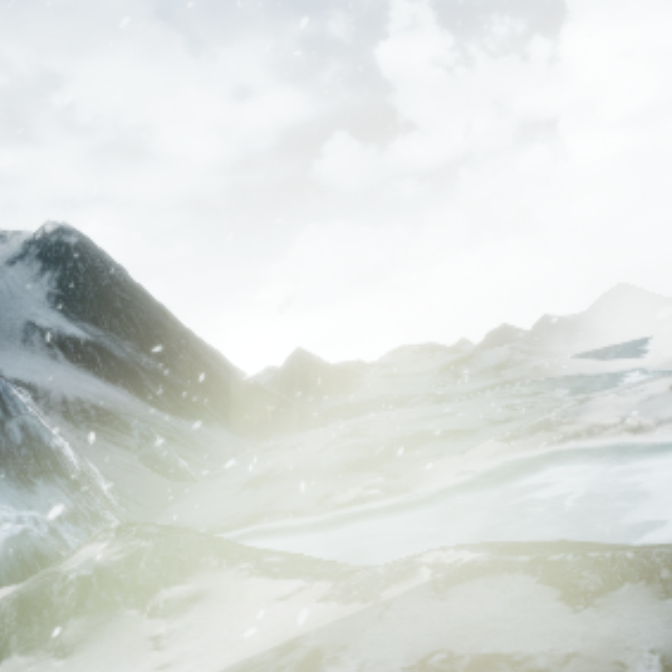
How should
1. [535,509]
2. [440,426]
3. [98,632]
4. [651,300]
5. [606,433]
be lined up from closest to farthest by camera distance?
[98,632], [535,509], [606,433], [440,426], [651,300]

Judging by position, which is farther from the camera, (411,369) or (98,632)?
(411,369)

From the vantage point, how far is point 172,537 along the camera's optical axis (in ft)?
30.3

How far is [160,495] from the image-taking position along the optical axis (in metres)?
19.5

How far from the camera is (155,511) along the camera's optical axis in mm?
18467

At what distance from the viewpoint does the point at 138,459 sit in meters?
20.9

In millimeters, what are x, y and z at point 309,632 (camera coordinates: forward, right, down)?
(6219, -214, 2521)

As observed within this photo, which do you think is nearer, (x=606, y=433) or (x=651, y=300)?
(x=606, y=433)

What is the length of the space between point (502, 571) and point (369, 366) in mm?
65639

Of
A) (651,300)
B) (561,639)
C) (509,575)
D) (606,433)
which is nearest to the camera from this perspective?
(561,639)

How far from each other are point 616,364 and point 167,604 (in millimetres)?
25995

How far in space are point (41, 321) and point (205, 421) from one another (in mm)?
6453

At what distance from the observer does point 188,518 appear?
53.2 ft

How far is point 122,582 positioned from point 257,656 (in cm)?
294

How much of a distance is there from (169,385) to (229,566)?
744 inches

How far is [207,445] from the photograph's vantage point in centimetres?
2312

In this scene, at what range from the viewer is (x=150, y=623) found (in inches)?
300

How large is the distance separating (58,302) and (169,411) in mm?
6455

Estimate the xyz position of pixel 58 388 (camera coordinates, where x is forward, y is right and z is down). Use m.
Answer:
(22.64, -8.16, 1.66)

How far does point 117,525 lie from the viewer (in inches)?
414

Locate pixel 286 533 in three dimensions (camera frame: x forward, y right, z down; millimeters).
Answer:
(13976, -915, 3744)

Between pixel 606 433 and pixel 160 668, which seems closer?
pixel 160 668

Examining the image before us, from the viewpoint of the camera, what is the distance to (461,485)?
14.3m
